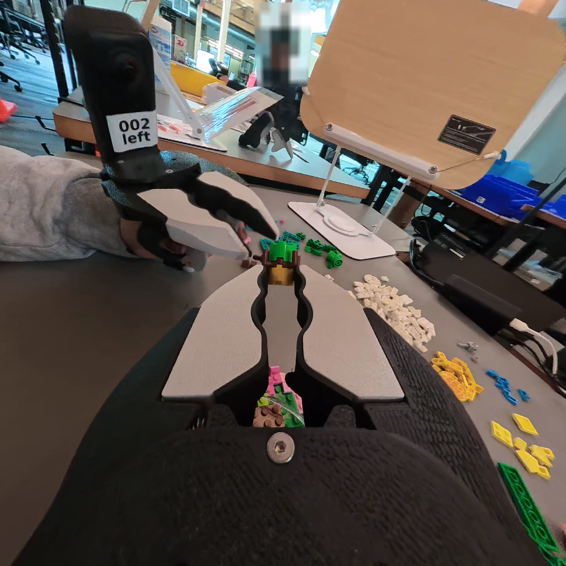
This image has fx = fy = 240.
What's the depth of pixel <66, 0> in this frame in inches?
31.1 inches
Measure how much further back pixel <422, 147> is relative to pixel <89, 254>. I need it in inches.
6.0 inches
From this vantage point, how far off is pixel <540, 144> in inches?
108.2 inches
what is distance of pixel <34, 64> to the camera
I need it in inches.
150.2 inches
